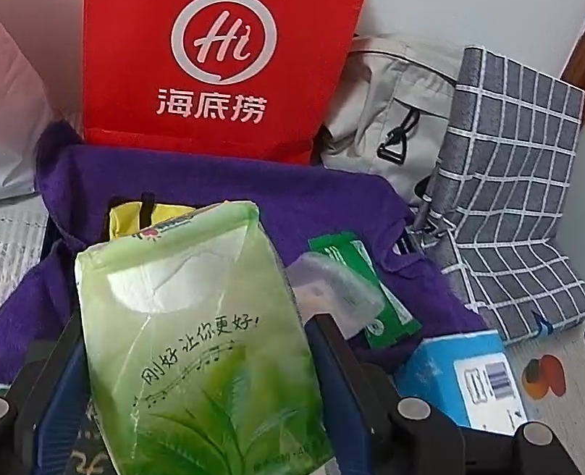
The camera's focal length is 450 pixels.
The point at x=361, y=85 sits 438 mm from the camera.
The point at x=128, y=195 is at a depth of 385 mm.
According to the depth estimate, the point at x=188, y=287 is 102 mm from the camera.
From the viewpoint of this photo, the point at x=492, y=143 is 414 mm away.
